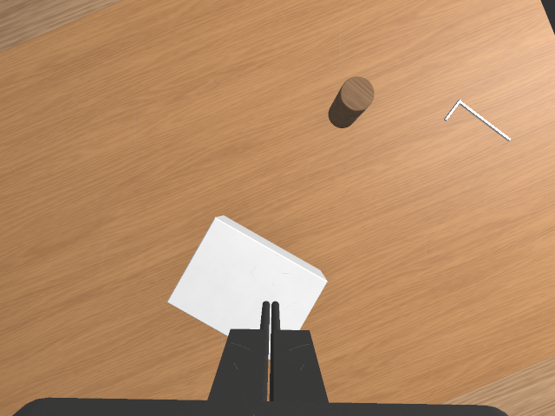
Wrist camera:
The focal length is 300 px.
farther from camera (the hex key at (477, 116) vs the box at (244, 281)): The hex key
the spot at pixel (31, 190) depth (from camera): 311 millimeters
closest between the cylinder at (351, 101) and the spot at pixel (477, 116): The cylinder at (351, 101)
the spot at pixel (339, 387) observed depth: 315 millimeters
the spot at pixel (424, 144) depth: 312 millimeters
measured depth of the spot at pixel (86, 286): 313 millimeters
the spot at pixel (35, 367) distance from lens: 314 millimeters
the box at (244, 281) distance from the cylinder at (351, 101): 179 millimeters
